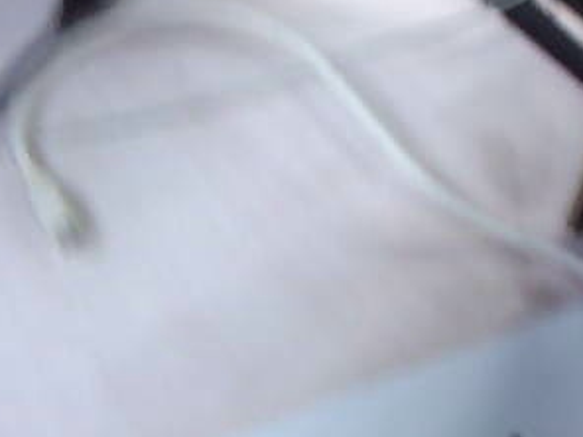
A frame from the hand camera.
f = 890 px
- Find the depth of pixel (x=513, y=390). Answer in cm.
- roughly 31.1 cm
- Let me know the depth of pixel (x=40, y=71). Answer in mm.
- roughly 400 mm
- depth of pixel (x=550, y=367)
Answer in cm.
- roughly 31.6 cm
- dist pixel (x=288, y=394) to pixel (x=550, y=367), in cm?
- roughly 9.5 cm
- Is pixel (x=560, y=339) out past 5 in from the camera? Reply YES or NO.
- YES
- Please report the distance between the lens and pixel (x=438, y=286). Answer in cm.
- roughly 33.7 cm
